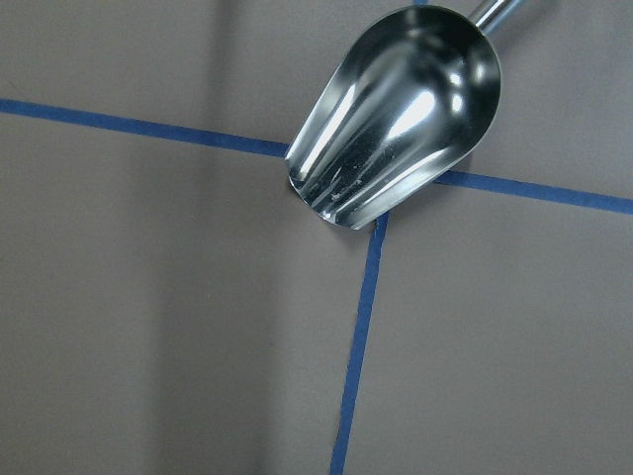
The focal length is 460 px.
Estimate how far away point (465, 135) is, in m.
0.285
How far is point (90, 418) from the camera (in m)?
0.341
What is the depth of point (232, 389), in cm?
33.5
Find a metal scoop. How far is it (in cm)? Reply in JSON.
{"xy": [407, 104], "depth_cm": 29.4}
